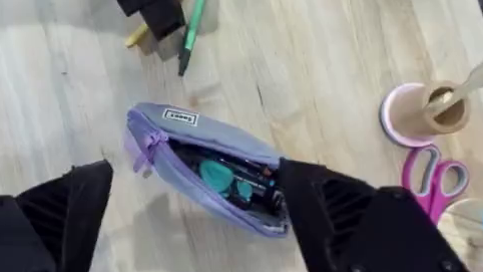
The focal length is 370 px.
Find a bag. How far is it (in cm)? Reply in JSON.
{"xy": [216, 164], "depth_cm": 42.5}
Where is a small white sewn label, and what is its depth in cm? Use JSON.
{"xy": [174, 114], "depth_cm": 39.5}
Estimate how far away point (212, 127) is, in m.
0.396
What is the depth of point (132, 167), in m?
0.457
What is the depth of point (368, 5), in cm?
48.3
